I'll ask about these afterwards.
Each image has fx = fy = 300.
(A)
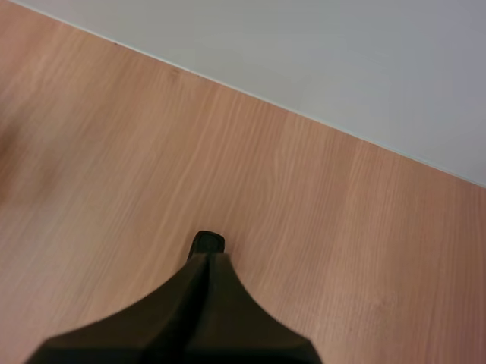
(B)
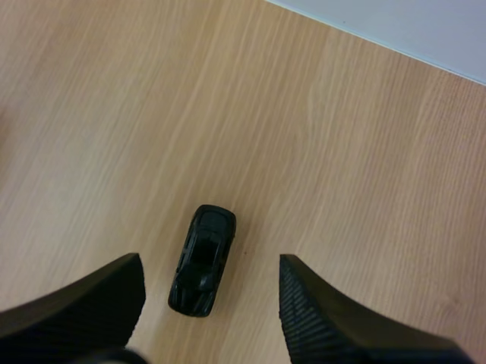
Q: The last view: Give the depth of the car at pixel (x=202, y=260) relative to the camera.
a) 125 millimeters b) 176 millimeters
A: b)
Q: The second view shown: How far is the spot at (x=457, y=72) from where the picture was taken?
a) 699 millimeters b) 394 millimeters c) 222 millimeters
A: c)
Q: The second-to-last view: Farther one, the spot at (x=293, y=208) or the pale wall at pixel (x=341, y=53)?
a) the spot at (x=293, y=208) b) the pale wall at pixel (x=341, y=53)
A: a)
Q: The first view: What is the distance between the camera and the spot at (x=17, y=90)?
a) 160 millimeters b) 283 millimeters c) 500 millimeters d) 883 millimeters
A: b)
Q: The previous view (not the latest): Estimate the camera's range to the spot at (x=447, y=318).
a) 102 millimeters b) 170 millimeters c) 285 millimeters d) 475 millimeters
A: c)
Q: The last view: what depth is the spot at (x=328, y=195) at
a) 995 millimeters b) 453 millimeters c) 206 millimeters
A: c)
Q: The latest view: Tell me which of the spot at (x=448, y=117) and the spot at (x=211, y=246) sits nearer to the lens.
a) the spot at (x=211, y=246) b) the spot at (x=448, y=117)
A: a)
